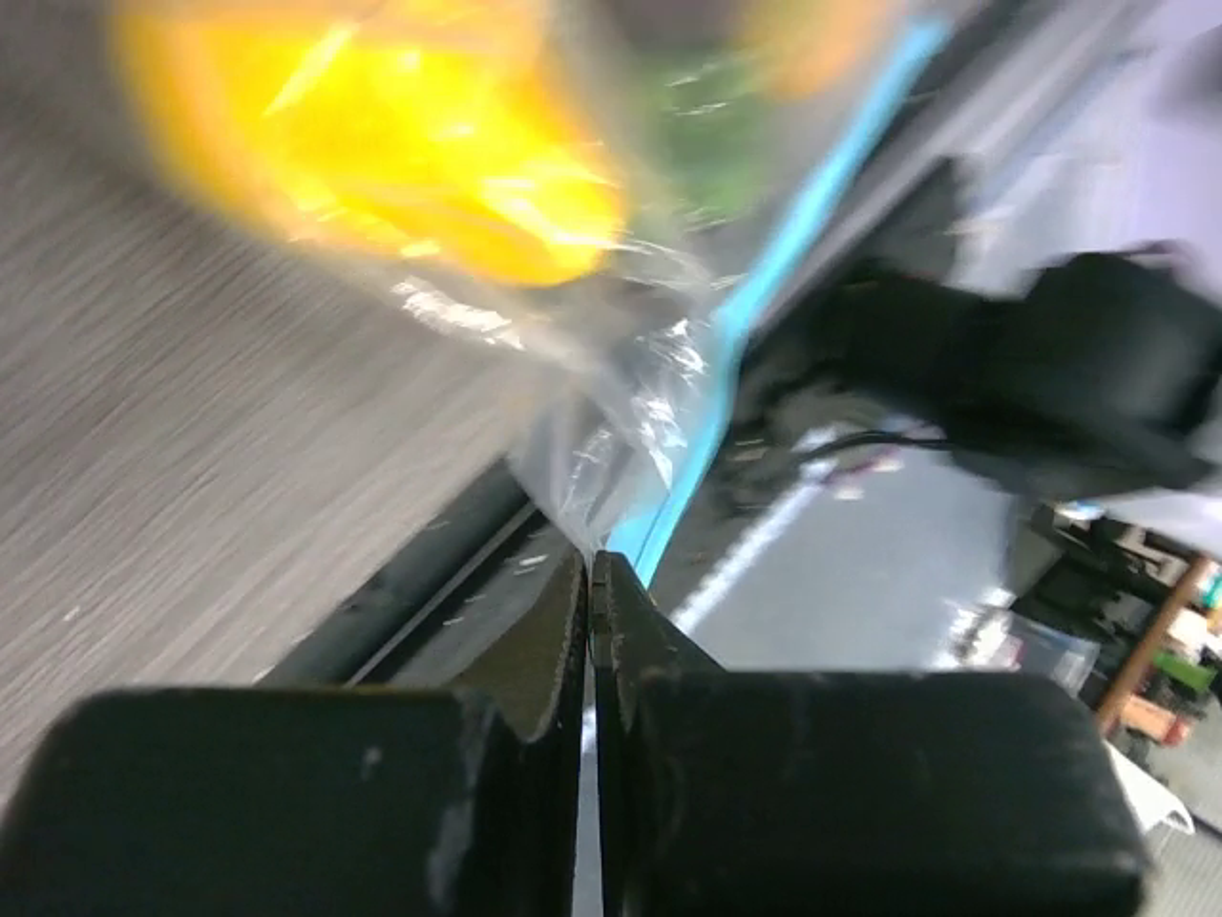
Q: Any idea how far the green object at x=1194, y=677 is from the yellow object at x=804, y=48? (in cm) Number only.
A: 306.9
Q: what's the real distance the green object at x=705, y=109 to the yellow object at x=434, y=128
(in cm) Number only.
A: 10.6
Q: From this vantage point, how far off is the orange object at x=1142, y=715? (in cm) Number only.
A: 248.6
